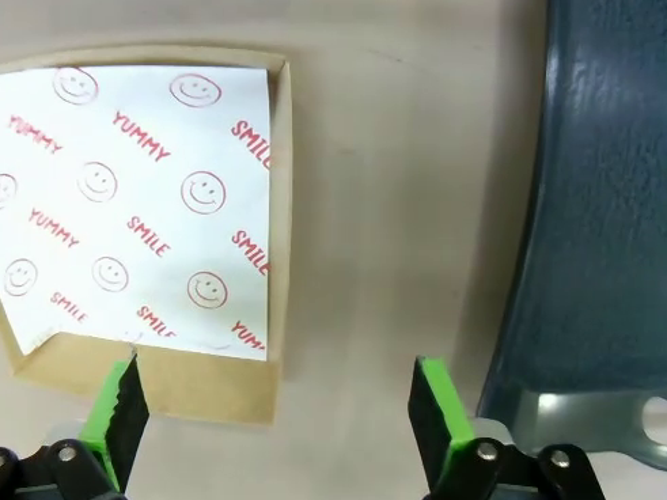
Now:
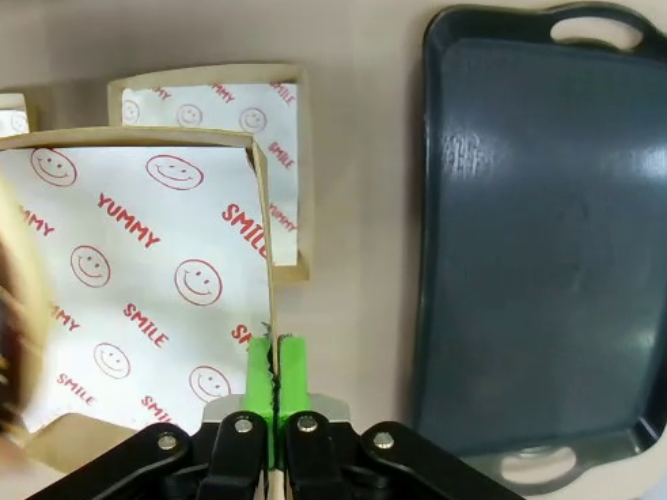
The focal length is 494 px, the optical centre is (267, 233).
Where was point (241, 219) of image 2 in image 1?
moved
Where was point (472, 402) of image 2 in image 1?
[621, 275]
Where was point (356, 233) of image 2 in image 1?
out of view
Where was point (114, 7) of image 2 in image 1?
out of view
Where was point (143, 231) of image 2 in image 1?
moved
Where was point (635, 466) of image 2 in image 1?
out of view
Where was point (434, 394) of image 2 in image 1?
[558, 244]
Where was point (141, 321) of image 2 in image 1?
moved
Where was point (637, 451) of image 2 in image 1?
out of view
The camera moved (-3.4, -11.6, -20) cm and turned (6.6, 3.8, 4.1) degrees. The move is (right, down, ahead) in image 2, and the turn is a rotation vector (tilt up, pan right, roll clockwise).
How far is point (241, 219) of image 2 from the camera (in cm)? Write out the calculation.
Match in image 1: it moved, so can't triangulate
Depth: about 13.9 cm
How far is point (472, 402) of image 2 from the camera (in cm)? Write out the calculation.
Match in image 1: (621, 275)
Lens distortion: too large to triangulate
Depth: about 37.7 cm
